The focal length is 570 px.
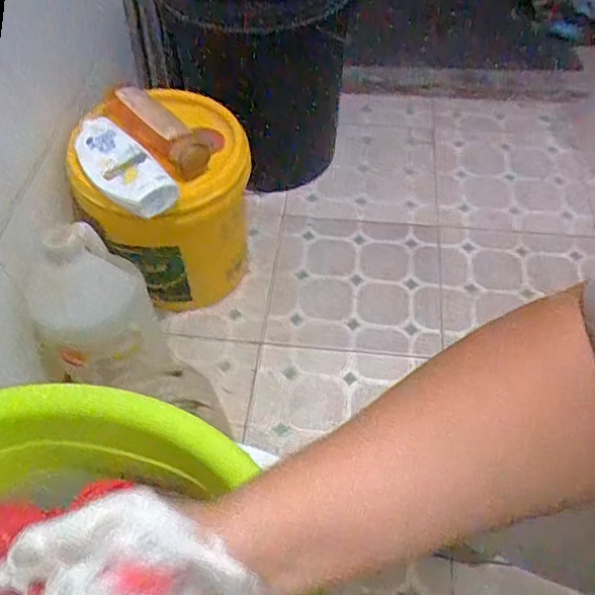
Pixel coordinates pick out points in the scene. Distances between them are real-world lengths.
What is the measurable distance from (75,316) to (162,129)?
0.937 feet

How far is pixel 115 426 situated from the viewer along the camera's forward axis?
381 millimetres

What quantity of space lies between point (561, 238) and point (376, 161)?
38.5 cm

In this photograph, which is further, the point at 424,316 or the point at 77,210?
the point at 424,316

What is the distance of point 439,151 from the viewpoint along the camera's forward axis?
118.3cm

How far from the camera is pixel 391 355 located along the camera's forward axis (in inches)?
36.40

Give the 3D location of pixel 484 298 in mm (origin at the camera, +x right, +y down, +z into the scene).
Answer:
(324, 1, 994)

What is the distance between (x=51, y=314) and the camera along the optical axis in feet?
2.318

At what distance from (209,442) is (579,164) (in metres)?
1.088

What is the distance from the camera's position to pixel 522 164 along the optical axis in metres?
1.182

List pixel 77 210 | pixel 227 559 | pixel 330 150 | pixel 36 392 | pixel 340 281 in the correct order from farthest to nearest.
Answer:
pixel 330 150
pixel 340 281
pixel 77 210
pixel 36 392
pixel 227 559

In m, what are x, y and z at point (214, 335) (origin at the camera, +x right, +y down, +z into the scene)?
(-0.137, 0.062, 0.942)

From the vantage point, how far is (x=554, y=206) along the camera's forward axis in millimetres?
1110

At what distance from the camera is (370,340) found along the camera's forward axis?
938mm

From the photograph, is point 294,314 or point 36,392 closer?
point 36,392

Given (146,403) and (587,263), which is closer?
(146,403)

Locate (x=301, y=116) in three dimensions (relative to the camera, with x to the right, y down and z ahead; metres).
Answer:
(0.007, -0.353, 1.121)

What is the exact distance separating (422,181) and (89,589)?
1.035 meters

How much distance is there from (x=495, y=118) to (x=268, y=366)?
75.5cm

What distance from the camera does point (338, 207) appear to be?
111.8 cm

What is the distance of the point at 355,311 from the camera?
969mm

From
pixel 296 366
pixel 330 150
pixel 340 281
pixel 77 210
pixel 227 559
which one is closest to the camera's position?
pixel 227 559

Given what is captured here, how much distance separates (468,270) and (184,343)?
1.683 ft
